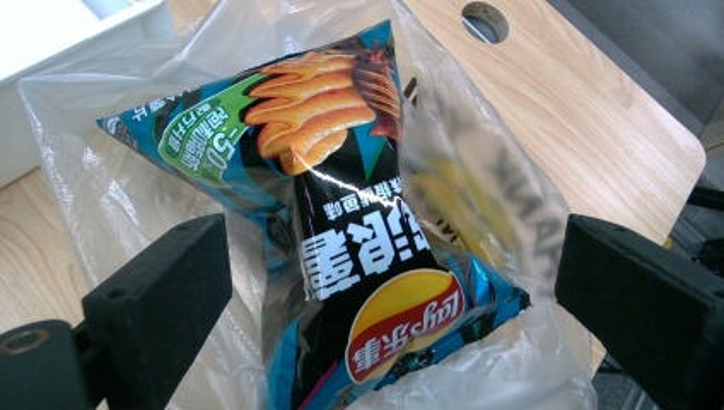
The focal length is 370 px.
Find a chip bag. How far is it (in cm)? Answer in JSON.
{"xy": [282, 137], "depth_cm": 14.3}
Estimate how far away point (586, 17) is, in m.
1.344
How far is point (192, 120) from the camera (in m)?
0.159
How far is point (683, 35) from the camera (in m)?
1.444
